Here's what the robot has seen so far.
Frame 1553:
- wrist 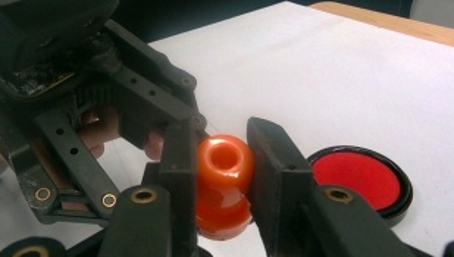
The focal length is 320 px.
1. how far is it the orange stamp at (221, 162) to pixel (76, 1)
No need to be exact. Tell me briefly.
From the orange stamp at (221, 162) to pixel (76, 1) it is 7cm.
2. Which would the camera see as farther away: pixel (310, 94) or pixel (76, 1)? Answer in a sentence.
Of pixel (310, 94) and pixel (76, 1), the camera is farther from pixel (310, 94).
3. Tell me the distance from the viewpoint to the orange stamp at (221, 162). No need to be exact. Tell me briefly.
The depth at the orange stamp at (221, 162) is 9cm.
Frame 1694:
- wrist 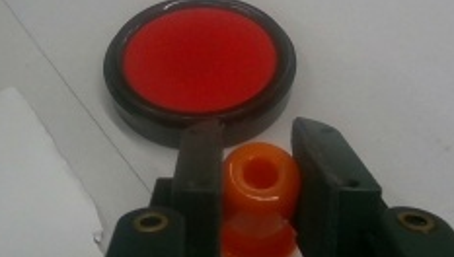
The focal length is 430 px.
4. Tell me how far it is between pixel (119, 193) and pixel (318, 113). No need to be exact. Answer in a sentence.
The actual distance between pixel (119, 193) and pixel (318, 113) is close to 7cm.
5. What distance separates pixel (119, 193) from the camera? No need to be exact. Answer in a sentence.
From where the picture was taken, pixel (119, 193) is about 13cm away.
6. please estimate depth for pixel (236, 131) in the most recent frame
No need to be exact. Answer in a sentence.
Pixel (236, 131) in the most recent frame is at a depth of 14cm.
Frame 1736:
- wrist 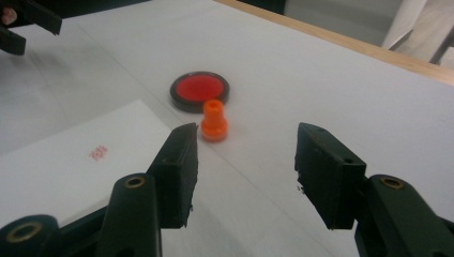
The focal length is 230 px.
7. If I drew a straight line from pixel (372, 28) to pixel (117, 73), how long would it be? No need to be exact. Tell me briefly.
Taking depth into account, pixel (372, 28) and pixel (117, 73) are 160cm apart.
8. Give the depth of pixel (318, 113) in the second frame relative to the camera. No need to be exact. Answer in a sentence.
Pixel (318, 113) in the second frame appears at a camera distance of 15cm.
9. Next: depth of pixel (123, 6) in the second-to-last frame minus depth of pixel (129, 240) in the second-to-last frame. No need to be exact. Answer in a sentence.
The distance from the camera to pixel (123, 6) in the second-to-last frame exceeds that to pixel (129, 240) in the second-to-last frame by 13cm.
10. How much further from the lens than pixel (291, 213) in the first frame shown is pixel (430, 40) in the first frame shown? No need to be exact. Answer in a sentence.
Depth-wise, pixel (430, 40) in the first frame shown exceeds pixel (291, 213) in the first frame shown by 38cm.
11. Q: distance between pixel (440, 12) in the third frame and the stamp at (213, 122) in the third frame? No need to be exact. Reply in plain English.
Straight-line distance, pixel (440, 12) in the third frame to the stamp at (213, 122) in the third frame: 326cm.
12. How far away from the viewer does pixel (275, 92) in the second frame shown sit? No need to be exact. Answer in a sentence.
Pixel (275, 92) in the second frame shown lies at roughly 14cm from the camera.
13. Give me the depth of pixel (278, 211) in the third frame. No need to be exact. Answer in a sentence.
The range from the camera to pixel (278, 211) in the third frame is 18cm.
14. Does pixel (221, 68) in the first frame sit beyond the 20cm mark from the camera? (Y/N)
Y
